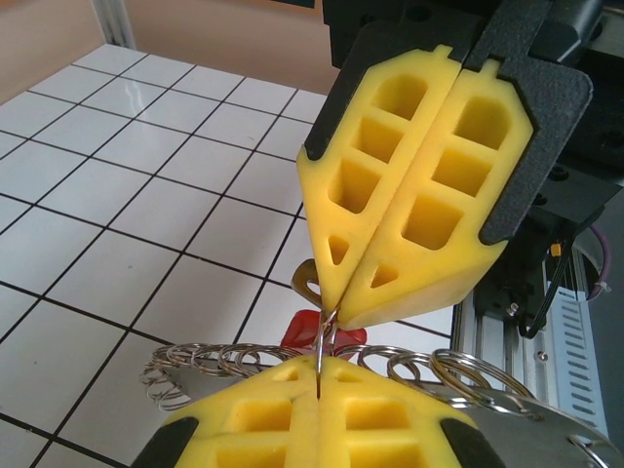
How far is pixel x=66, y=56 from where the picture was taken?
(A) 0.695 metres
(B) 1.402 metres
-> A
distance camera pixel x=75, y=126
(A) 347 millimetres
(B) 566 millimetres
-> B
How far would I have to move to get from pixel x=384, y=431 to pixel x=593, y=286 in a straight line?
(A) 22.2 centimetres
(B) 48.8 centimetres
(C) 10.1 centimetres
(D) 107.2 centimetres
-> B
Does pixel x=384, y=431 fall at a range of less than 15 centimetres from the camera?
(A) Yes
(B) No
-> A
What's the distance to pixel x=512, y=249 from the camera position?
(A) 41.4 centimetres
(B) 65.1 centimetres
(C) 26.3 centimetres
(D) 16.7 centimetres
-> A
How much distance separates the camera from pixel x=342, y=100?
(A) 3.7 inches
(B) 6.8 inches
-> A
